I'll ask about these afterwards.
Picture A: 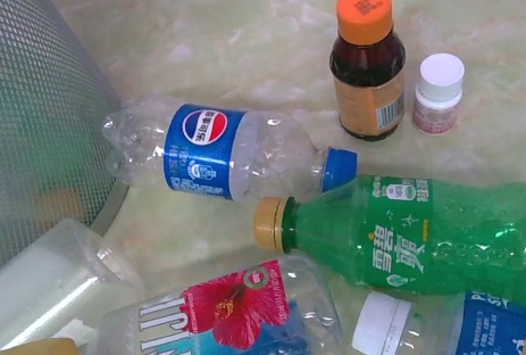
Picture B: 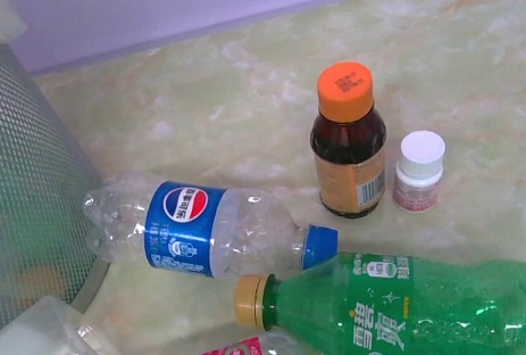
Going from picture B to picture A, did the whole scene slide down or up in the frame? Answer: Up.
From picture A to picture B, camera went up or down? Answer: Up.
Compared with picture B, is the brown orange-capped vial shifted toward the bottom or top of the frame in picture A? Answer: Top.
